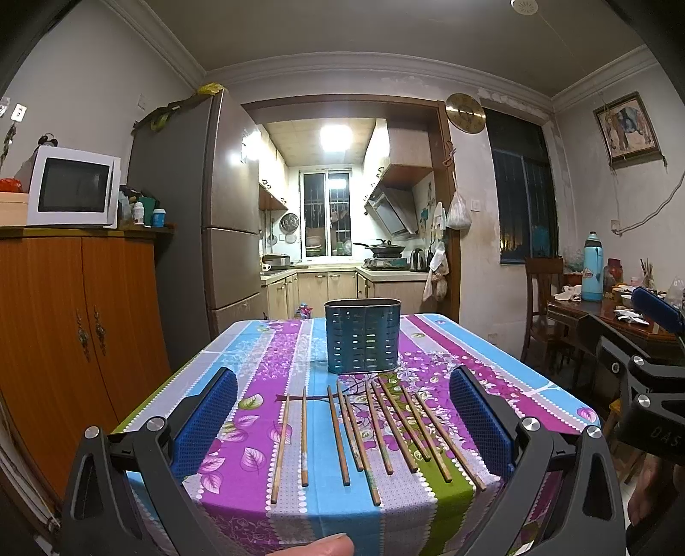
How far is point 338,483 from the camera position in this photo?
9.14 inches

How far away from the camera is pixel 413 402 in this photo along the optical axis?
392 mm

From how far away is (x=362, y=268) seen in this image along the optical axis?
9.026ft

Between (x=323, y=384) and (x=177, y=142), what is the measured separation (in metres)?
1.252

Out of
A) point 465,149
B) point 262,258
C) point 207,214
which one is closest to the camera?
point 207,214

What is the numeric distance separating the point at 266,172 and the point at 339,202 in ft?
5.240

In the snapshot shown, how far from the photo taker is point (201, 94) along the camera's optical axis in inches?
34.74

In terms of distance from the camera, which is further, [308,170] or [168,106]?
[308,170]

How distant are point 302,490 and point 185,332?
1048 millimetres

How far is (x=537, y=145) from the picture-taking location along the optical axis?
5.440 feet

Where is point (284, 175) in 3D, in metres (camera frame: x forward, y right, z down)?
(3.377, -0.786, -1.605)

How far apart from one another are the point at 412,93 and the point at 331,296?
256.4 cm

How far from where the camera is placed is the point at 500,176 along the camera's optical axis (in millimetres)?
1657

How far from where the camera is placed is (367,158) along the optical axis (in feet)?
9.543

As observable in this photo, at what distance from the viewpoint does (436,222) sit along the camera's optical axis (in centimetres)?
176.7

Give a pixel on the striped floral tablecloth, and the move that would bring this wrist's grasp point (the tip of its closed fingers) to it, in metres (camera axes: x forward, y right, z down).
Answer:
[253, 387], offset (0.321, -0.164, 0.146)

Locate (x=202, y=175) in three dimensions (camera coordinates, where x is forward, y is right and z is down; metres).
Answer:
(0.945, -0.598, -0.496)

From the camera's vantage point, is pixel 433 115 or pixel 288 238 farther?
pixel 288 238
